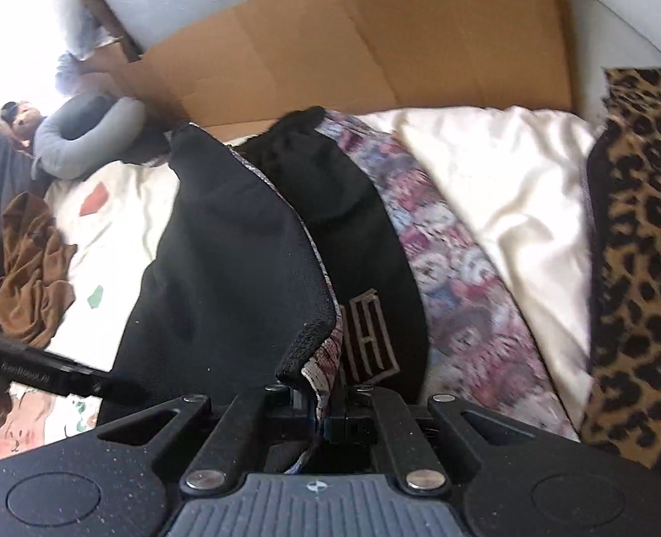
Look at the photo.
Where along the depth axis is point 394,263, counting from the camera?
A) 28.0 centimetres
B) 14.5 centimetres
A)
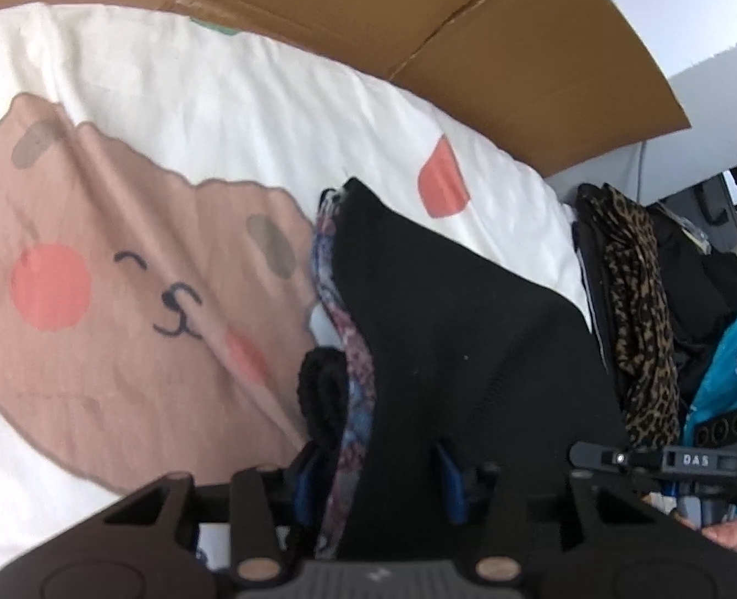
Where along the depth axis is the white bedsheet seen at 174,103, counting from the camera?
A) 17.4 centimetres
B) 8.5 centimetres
A)
